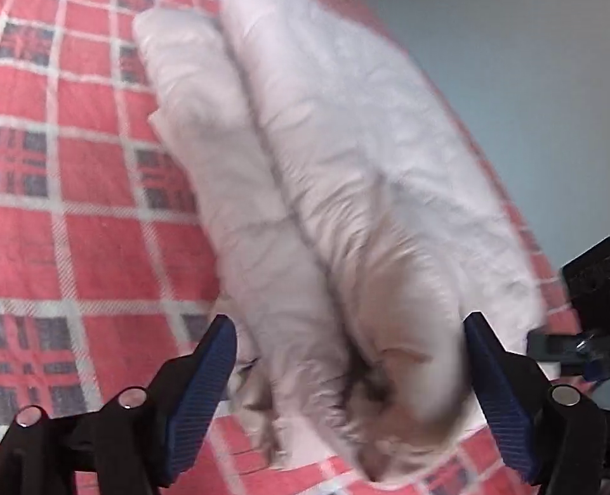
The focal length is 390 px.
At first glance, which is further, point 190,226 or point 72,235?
point 190,226

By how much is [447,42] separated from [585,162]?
67.3 cm

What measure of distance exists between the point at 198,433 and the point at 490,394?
0.245ft

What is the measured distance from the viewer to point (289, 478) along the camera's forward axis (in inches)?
6.58

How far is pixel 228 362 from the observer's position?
10.9 centimetres

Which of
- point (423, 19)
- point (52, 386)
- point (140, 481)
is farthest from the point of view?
point (423, 19)

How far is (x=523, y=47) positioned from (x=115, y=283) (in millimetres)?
1303

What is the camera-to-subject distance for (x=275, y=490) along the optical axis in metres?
0.159

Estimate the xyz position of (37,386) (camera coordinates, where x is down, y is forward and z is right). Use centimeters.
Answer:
(5.6, 12.0, -10.6)

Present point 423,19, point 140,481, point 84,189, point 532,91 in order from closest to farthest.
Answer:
point 140,481, point 84,189, point 532,91, point 423,19

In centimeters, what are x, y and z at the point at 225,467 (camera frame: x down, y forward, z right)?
(9.9, 15.3, -3.8)

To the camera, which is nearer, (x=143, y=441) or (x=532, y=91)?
(x=143, y=441)

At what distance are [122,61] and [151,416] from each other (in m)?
0.248

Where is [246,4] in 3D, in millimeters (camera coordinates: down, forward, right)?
(-196, 273, -53)

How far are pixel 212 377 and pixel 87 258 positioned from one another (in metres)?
0.103

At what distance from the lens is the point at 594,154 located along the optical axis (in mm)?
850

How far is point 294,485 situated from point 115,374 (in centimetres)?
9.8

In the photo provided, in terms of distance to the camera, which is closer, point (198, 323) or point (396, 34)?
point (198, 323)

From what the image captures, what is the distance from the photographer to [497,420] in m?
0.084

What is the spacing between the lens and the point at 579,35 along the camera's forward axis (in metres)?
0.829

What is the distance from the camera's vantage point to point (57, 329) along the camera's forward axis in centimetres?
13.7

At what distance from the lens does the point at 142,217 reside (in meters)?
0.191

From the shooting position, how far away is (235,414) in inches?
6.68
